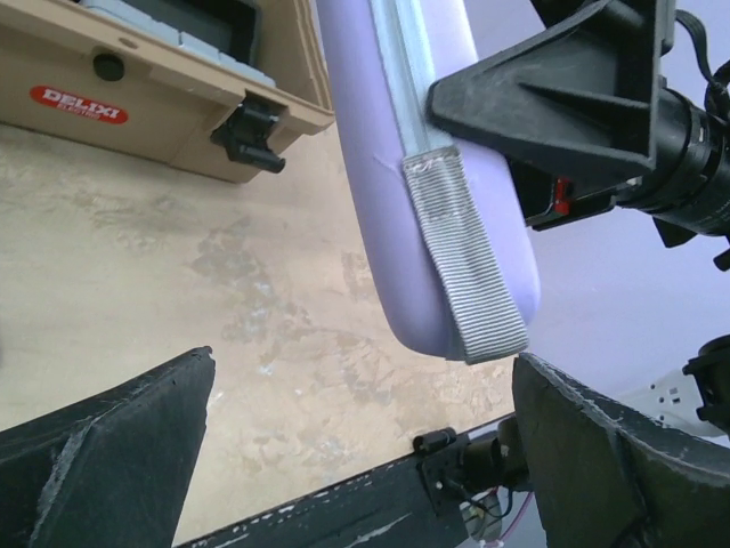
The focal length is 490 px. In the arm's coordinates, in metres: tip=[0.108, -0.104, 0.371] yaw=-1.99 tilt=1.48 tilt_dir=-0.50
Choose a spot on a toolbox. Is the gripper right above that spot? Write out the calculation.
Toolbox: at (181, 82)
Going straight down, the gripper lands at: (54, 514)
Error right in the picture ≈ -0.049 m, after correcting for the viewing angle (in raw pixels, the point is right of the landing spot)
Error up in the picture ≈ 0.316 m
Picture right, in the arm's axes = (cos(yaw), sin(yaw)) = (cos(-1.99), sin(-1.99)) = (-0.407, -0.913)
Picture up, in the arm's axes = (-sin(yaw), cos(yaw)) = (0.913, -0.407)
Move = error right × picture right + error up × picture up = -0.049 × (-0.407, -0.913) + 0.316 × (0.913, -0.407) = (0.308, -0.084) m
New position = tip + move = (0.108, -0.104) + (0.308, -0.084) = (0.416, -0.188) m
Distance to move = √(0.308² + (-0.084)²) = 0.319 m
Lined up (within 0.02 m)? 0.319 ≥ 0.02, so no
